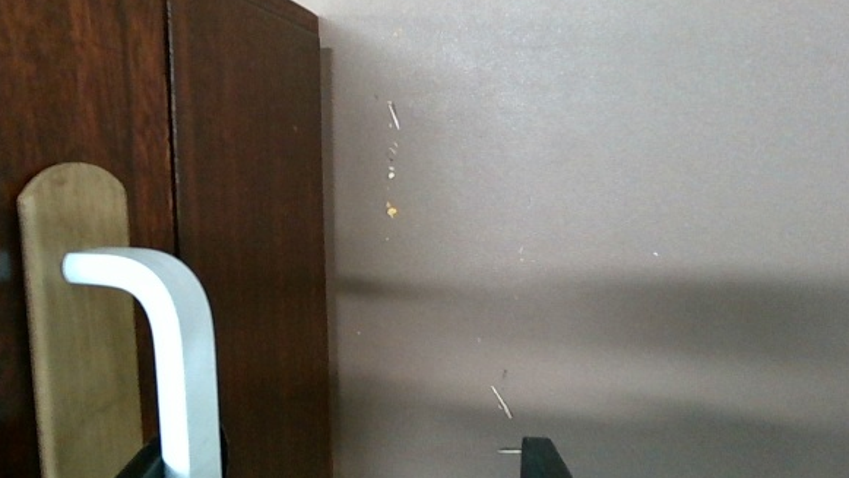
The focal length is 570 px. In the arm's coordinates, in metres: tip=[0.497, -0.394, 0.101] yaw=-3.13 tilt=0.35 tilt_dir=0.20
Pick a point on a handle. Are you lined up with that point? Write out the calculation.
Handle: pixel (181, 376)
Spot straight below the gripper: (449, 333)
Gap right in the image ≈ -0.025 m
Gap up in the image ≈ 0.035 m, ignoring height (the point only appears below the landing spot because of the viewpoint)
Image right, in the arm's axes = (cos(yaw), sin(yaw)) = (cos(-3.13), sin(-3.13)) = (-1.000, -0.012)
Image up, in the arm's axes = (-sin(yaw), cos(yaw)) = (0.012, -1.000)
Move = gap right × image right + gap up × image up = -0.025 × (-1.000, -0.012) + 0.035 × (0.012, -1.000) = (0.025, -0.035) m
Goal = tip + move = (0.497, -0.394) + (0.025, -0.035) = (0.522, -0.429) m
Length of the move = √(0.025² + (-0.035)²) = 0.043 m
Lined up (within 0.02 m)? 0.043 ≥ 0.02, so no
